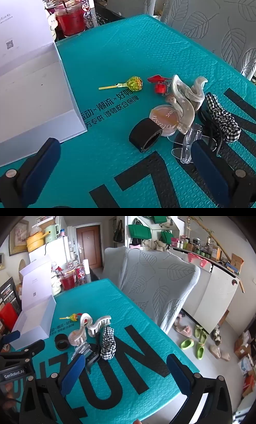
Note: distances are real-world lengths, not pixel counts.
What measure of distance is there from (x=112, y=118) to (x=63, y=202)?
6.08 inches

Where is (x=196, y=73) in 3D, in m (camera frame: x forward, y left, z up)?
(0.307, -0.144, 0.063)

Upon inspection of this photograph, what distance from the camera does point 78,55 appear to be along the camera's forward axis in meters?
0.366

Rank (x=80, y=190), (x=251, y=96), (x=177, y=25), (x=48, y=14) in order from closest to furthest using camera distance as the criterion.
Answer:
(x=80, y=190) < (x=251, y=96) < (x=48, y=14) < (x=177, y=25)

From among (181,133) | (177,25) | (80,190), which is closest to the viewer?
(80,190)

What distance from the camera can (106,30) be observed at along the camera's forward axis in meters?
0.419

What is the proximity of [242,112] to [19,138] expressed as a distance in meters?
0.370

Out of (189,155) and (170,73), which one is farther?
(170,73)

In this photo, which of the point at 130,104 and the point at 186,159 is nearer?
the point at 186,159

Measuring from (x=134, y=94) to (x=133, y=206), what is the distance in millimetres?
186

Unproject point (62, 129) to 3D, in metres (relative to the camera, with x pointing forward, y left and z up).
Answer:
(0.215, 0.094, -0.038)

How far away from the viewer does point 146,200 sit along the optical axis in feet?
0.577

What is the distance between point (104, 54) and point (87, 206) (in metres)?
0.317

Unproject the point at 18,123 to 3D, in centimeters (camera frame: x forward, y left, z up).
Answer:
(25.4, 21.1, -4.2)

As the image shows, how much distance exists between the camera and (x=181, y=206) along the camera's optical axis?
0.541ft

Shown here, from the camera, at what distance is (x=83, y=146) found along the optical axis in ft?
0.745

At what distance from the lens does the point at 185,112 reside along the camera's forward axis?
204 millimetres

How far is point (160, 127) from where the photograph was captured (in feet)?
0.659

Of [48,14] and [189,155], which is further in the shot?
[48,14]

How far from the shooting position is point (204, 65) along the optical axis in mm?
314

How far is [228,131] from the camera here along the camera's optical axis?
19.4 cm

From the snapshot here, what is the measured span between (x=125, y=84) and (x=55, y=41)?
1.109ft

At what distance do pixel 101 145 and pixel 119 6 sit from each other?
0.860 m
